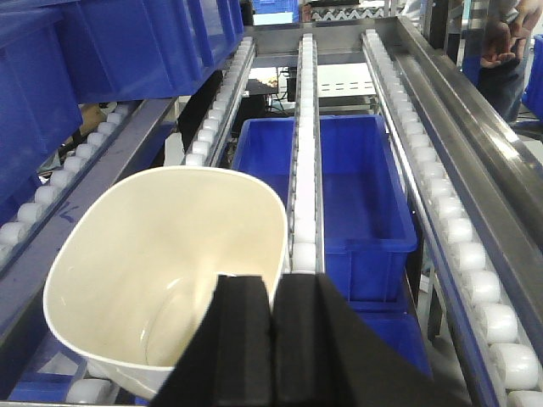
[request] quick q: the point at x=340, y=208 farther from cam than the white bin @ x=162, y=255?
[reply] Yes
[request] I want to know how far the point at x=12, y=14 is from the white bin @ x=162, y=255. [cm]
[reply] About 40.8 centimeters
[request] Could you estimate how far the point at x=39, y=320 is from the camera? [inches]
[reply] About 13.6 inches
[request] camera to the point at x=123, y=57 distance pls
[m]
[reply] About 0.615 meters
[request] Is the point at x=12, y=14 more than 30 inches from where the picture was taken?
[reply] No
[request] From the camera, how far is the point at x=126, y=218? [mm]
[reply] About 300 millimeters
